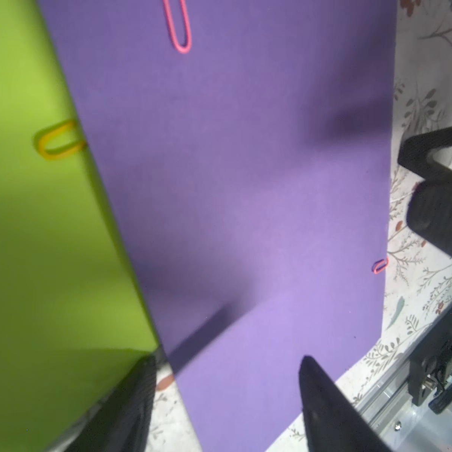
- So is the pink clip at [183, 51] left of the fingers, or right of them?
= left
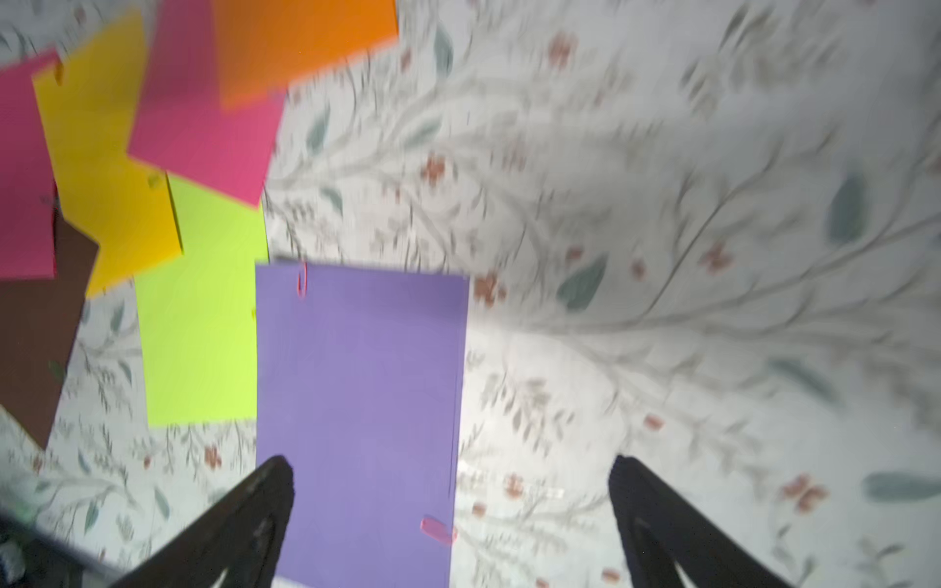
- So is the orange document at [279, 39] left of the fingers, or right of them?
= left
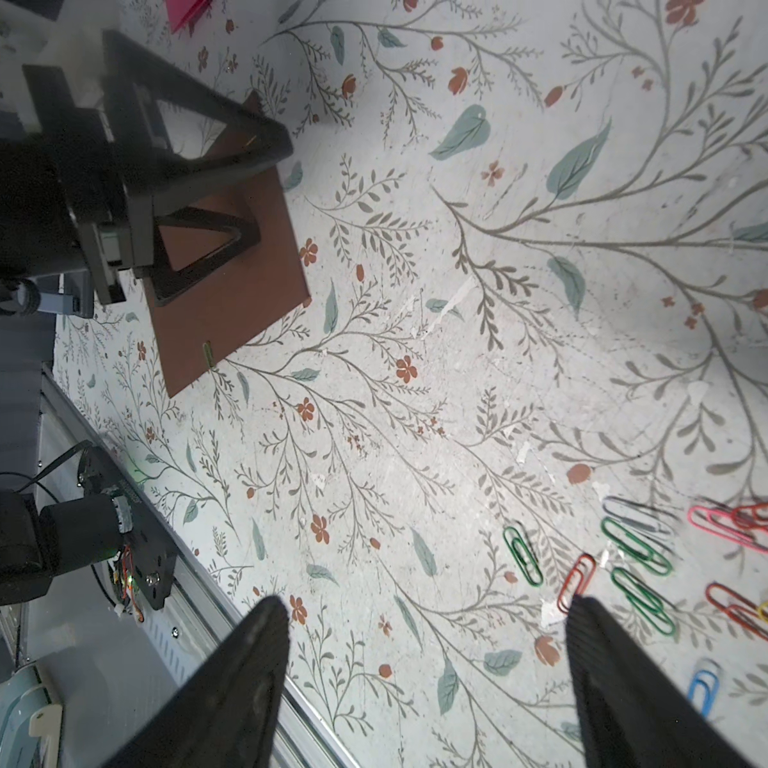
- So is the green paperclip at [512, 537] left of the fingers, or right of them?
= right
